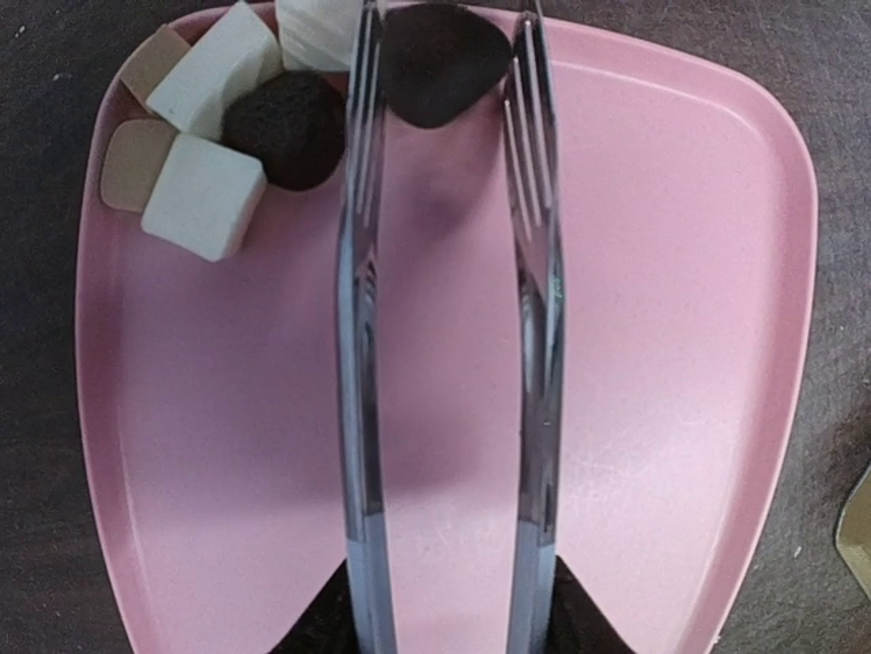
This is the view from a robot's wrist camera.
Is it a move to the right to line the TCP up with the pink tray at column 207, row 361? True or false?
False.

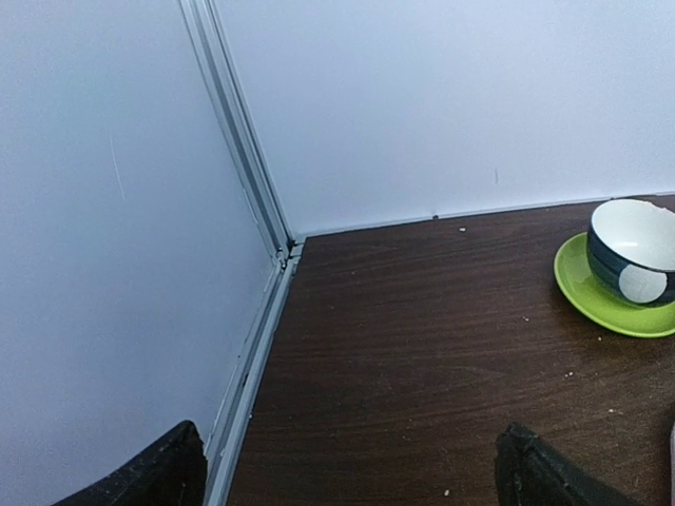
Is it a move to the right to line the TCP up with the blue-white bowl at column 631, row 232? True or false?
True.

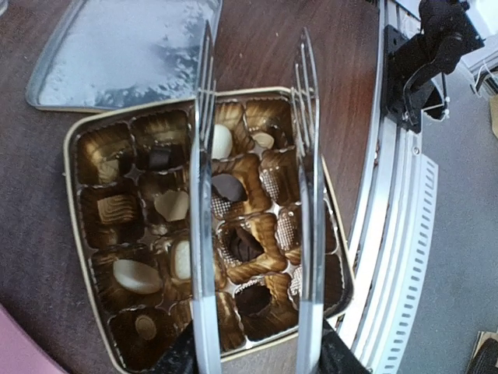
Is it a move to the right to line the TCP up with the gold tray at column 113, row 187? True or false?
False.

